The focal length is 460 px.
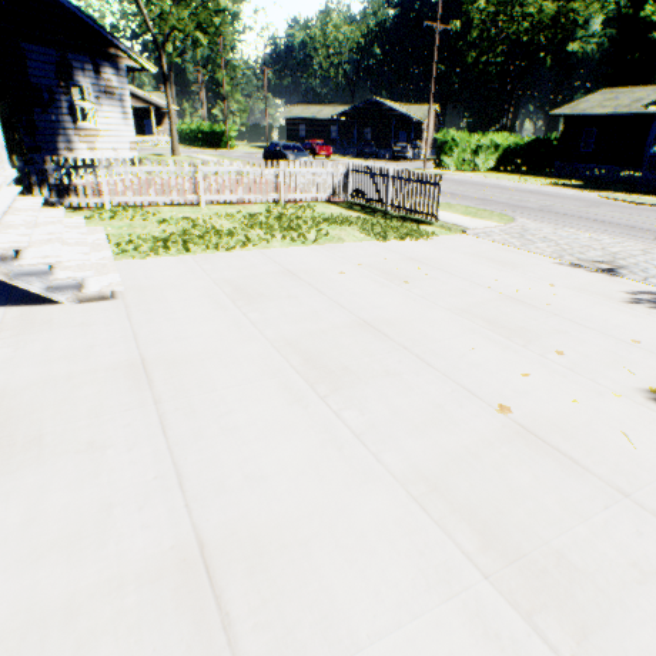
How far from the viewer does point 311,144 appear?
43.8 metres

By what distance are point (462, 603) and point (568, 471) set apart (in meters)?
1.39

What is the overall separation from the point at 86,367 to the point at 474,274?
595 centimetres

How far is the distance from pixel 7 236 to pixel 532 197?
1944 centimetres

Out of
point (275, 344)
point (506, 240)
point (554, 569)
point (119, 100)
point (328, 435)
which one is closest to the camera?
point (554, 569)

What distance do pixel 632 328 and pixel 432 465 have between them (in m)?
4.08

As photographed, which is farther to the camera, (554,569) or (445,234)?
(445,234)

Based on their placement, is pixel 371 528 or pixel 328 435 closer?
pixel 371 528

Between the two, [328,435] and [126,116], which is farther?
[126,116]

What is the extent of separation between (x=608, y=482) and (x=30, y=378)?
15.6 ft

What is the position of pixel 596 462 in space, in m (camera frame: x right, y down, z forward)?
(1.95, 0.97, 3.14)

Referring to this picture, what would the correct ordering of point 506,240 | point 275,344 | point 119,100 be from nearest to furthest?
point 275,344 < point 506,240 < point 119,100

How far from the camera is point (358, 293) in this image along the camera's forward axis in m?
6.67

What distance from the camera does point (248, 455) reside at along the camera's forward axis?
3250 mm

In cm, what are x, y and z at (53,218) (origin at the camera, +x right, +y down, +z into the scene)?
(-466, -187, 828)

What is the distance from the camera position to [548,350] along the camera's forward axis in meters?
4.91

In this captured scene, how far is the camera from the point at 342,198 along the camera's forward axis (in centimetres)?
1605

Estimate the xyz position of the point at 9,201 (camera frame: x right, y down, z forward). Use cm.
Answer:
(-471, -188, 726)

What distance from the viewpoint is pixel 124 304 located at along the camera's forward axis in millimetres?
6062

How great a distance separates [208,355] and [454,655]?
3.46m

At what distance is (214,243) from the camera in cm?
949

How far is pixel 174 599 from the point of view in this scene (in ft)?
7.39

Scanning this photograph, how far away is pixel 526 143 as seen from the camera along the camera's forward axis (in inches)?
1467
